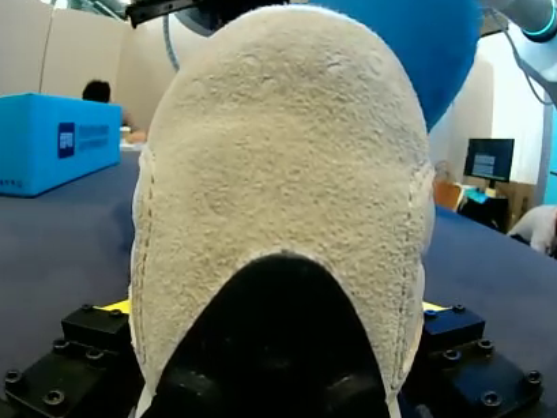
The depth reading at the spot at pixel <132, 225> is 262 mm.
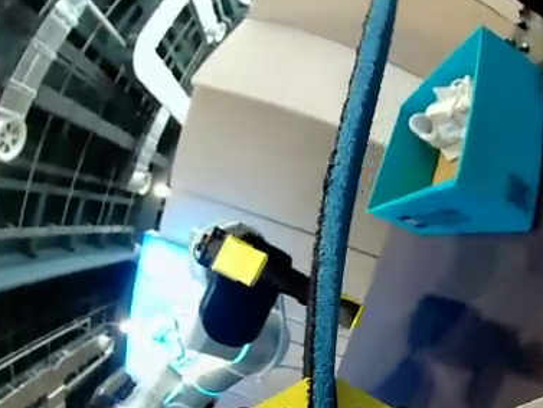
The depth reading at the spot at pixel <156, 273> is 1655 mm.
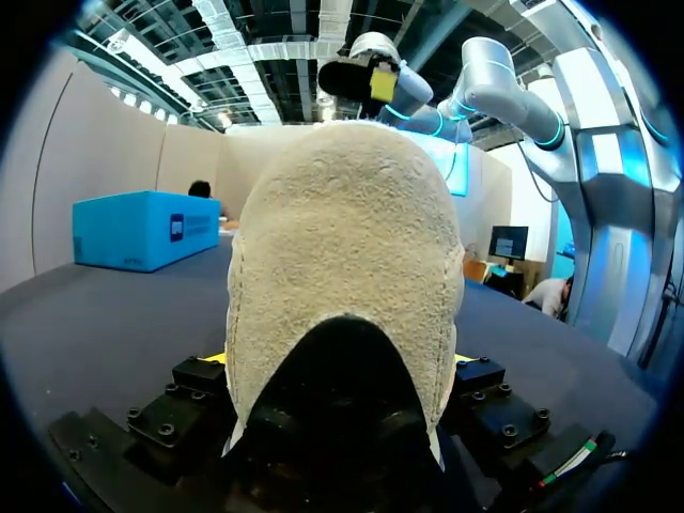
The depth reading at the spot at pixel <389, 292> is 50 mm.
